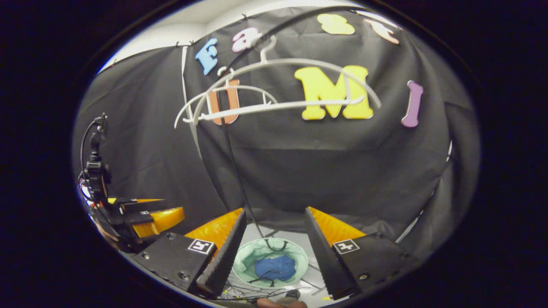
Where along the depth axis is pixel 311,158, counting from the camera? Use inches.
roughly 24 in
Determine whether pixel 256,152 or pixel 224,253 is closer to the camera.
pixel 224,253
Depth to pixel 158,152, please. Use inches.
roughly 23 in
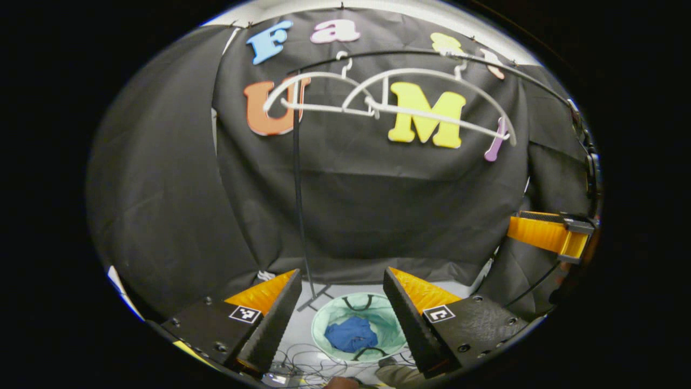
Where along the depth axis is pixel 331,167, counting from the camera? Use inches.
roughly 26 in
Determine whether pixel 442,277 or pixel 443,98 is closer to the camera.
pixel 443,98
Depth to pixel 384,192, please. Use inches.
roughly 27 in
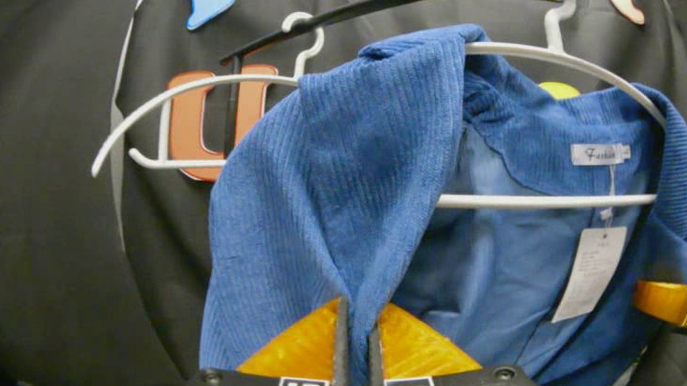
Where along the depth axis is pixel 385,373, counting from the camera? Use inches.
roughly 3 in
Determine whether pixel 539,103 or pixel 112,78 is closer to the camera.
pixel 539,103
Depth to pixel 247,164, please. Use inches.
roughly 6 in
